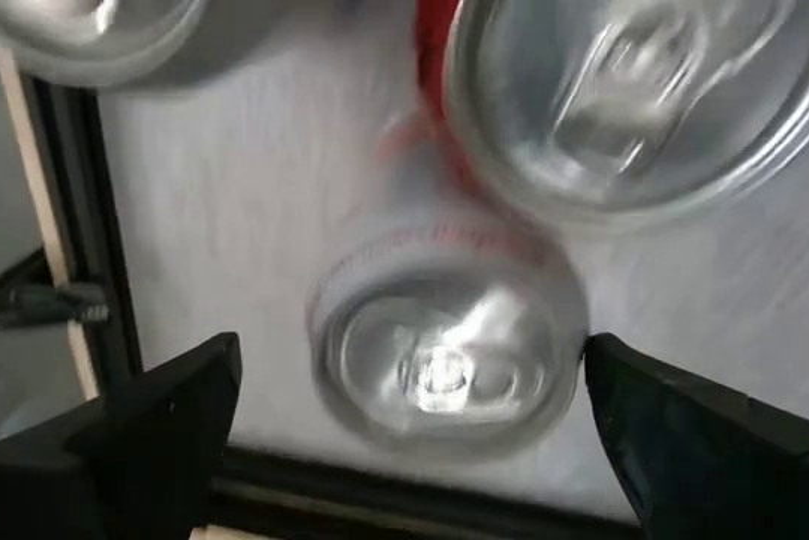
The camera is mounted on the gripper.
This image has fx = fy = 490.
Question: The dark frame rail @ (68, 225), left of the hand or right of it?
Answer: Confirmed: left.

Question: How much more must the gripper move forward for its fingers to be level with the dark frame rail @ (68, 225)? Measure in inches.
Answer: 5.2 inches in the pointing direction.

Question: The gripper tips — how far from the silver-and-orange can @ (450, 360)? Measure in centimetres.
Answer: The fingertips are 0.9 centimetres from the silver-and-orange can @ (450, 360).

